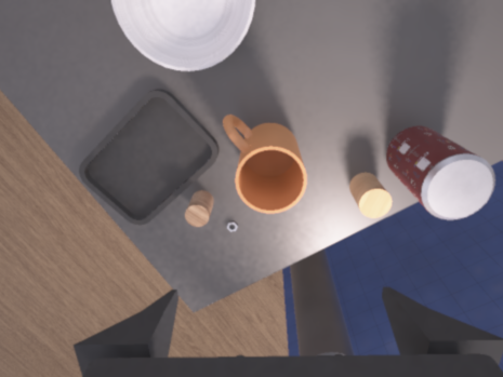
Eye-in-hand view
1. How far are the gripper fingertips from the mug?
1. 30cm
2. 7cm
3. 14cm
1.
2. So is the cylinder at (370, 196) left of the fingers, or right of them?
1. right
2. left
1.
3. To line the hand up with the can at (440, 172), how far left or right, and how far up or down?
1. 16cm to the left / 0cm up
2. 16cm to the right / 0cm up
2.
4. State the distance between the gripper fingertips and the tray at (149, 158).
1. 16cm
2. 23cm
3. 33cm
3.
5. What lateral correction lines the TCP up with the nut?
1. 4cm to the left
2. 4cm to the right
1.
